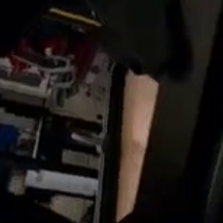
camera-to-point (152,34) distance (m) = 0.18
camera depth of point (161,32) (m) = 0.18
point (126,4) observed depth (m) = 0.19
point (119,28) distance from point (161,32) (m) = 0.02
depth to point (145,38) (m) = 0.18
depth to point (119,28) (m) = 0.19
